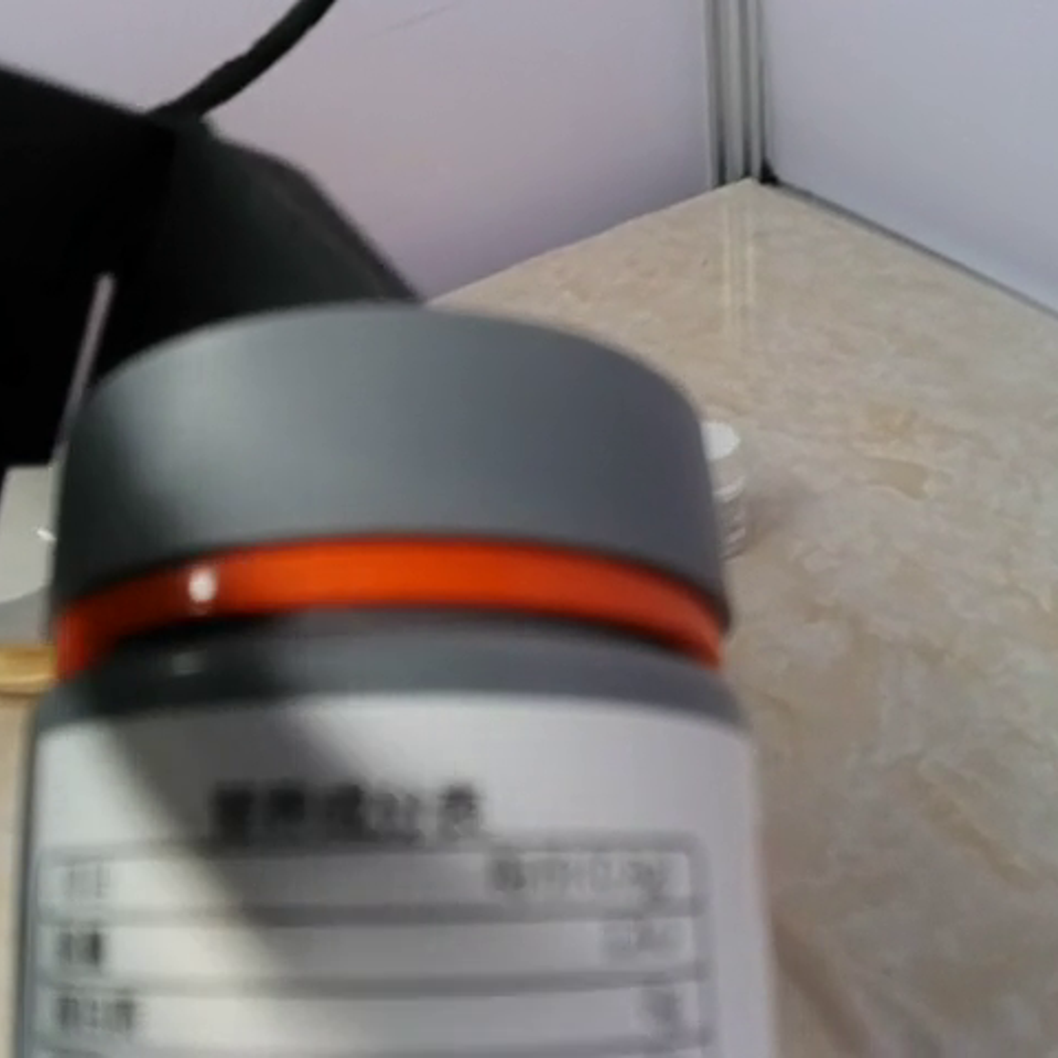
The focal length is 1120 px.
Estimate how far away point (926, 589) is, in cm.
47.1
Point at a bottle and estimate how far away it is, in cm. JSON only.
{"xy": [395, 761], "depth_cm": 5.5}
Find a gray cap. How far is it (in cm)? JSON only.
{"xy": [322, 424], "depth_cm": 6.2}
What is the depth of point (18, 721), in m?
0.515
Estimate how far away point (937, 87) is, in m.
0.670
